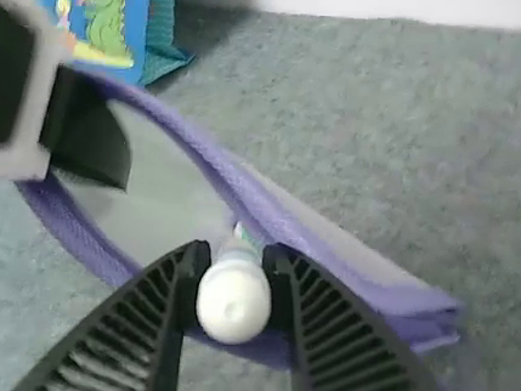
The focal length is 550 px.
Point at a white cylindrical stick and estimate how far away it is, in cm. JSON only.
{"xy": [234, 300], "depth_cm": 10.7}
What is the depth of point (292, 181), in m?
0.398
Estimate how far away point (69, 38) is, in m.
0.593
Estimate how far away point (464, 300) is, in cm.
29.6
